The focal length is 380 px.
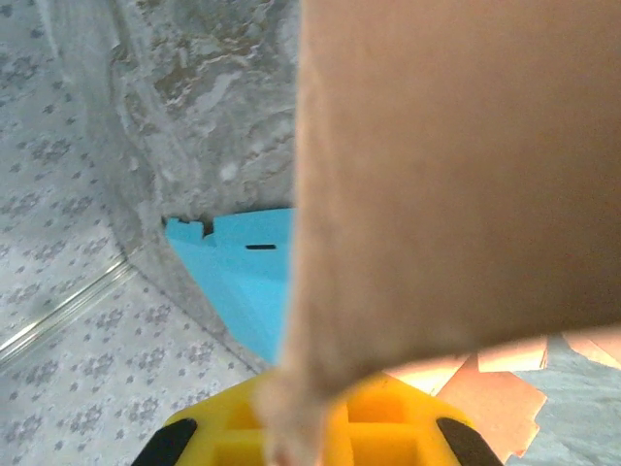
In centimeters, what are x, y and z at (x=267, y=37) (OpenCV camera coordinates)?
(-2.6, -11.6, 22.3)

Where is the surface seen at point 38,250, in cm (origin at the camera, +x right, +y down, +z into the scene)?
(-42.5, 2.7, 58.3)

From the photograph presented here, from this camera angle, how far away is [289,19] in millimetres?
206

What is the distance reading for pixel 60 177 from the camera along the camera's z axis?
53.6 centimetres

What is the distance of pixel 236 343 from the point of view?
2.080ft

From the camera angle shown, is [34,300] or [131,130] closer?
[131,130]

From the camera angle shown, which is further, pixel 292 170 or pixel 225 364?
pixel 225 364

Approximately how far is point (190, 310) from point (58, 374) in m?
0.241

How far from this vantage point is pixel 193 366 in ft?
2.275

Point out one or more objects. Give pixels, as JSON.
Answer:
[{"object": "box", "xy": [456, 175]}]

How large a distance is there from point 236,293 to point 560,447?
314mm

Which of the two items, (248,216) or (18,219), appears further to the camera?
(18,219)

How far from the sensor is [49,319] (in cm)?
67.6

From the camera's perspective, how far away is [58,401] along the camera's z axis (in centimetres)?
61.9

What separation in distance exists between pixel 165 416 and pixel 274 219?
0.508 metres

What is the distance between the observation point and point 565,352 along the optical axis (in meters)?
0.231

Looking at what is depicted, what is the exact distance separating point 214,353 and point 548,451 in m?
0.559

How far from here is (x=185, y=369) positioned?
687mm
